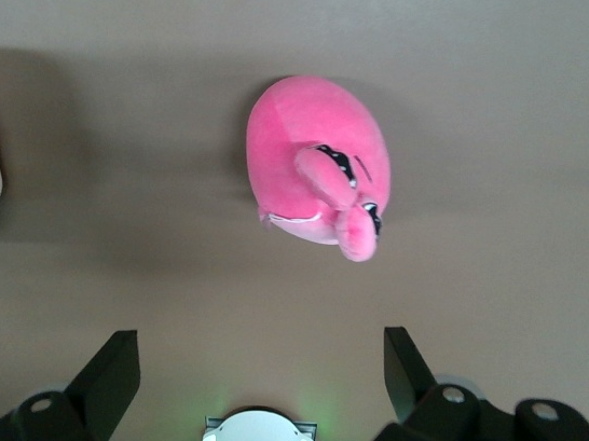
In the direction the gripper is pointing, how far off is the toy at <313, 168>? 177 millimeters
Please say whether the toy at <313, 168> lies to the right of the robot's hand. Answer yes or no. yes
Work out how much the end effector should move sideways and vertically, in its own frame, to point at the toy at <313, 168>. right by 31 millimeters / up by 52 millimeters
